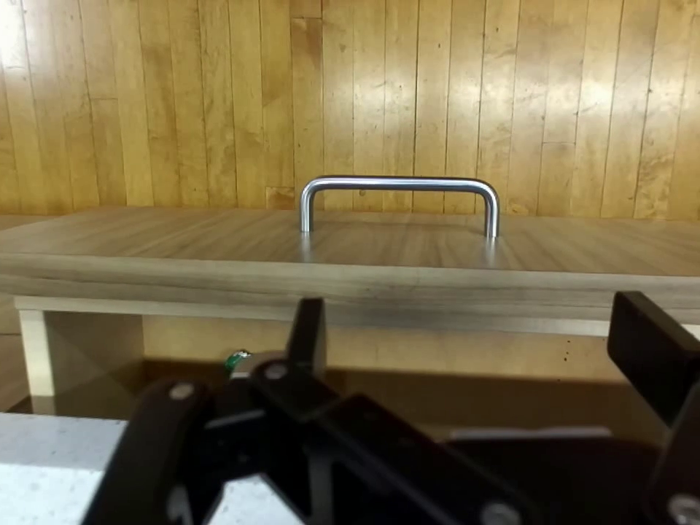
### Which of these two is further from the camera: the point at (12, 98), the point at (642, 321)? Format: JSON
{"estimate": "point at (12, 98)"}

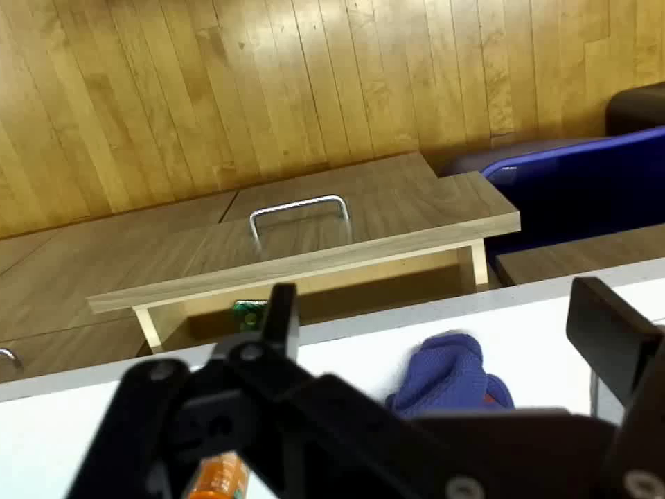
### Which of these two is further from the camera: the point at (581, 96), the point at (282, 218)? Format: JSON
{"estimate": "point at (581, 96)"}

